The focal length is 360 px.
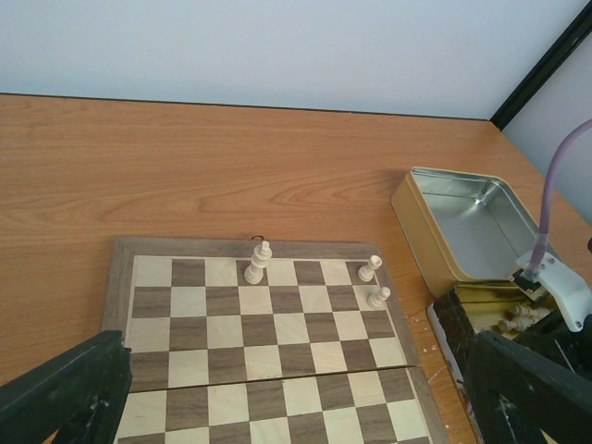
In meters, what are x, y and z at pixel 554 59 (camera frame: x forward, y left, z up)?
(0.735, -0.537, 0.336)

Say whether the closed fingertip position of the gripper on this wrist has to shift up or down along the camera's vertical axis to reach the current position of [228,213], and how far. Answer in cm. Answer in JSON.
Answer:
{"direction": "up", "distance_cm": 4.7}

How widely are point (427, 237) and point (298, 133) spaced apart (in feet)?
0.844

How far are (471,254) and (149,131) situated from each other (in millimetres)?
476

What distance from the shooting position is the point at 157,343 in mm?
292

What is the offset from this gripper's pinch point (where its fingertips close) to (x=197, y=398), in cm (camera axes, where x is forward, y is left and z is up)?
(18.0, 7.5, -9.9)

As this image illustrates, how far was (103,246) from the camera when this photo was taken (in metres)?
0.359

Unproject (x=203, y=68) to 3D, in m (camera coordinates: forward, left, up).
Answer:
(0.545, 0.135, 0.233)

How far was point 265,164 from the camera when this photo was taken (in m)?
0.506

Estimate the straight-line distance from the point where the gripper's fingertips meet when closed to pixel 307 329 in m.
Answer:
0.253

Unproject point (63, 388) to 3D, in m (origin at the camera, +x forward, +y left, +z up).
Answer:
(0.069, 0.044, -0.032)

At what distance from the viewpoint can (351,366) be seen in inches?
12.90

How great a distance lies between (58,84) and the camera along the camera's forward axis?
19.49 inches

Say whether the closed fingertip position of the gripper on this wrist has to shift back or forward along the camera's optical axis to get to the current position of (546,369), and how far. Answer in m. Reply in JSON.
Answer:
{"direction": "back", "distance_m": 0.028}

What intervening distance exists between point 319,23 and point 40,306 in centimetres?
51.2

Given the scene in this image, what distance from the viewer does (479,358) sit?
0.086 metres

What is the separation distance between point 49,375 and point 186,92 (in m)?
0.566

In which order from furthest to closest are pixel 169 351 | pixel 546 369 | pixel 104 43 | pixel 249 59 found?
pixel 249 59
pixel 104 43
pixel 169 351
pixel 546 369

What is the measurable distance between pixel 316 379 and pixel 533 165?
76.9 centimetres

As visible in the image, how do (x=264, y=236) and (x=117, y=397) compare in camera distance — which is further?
(x=264, y=236)

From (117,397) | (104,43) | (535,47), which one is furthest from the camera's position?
(535,47)

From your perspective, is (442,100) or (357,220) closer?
(357,220)

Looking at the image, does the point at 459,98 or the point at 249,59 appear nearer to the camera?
the point at 249,59

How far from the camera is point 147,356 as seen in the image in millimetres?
284

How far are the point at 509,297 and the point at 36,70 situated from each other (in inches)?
27.06

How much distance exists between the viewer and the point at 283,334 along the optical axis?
0.329 metres

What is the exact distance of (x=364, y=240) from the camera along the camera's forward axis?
470 millimetres
